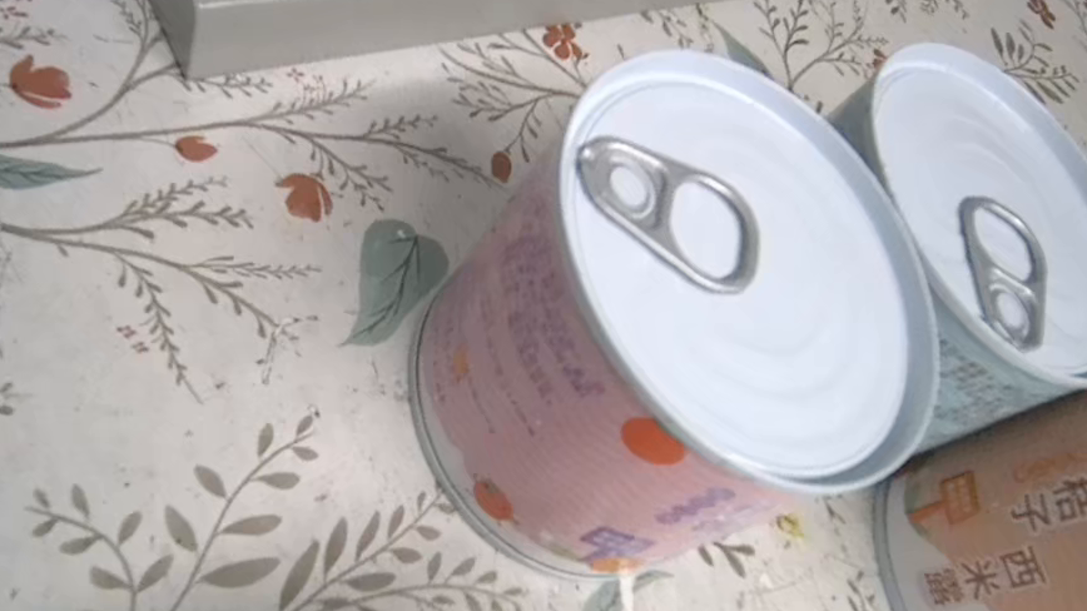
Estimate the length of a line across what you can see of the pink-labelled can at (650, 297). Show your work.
Physical span ~ 6.8 cm
Edges: (578, 102), (737, 529)
Span in pixels = sqrt((737 - 578)**2 + (529 - 102)**2) = 456 px
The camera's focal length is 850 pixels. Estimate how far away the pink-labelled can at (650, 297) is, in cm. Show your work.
Depth = focal length * physical span / span in pixels = 850 * 6.8 / 456 = 12.7 cm
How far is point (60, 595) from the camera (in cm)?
13.6
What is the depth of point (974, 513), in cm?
18.5
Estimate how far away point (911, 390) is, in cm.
14.1
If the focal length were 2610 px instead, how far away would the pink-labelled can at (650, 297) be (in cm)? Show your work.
Depth = focal length * physical span / span in pixels = 2610 * 6.8 / 456 = 38.9 cm
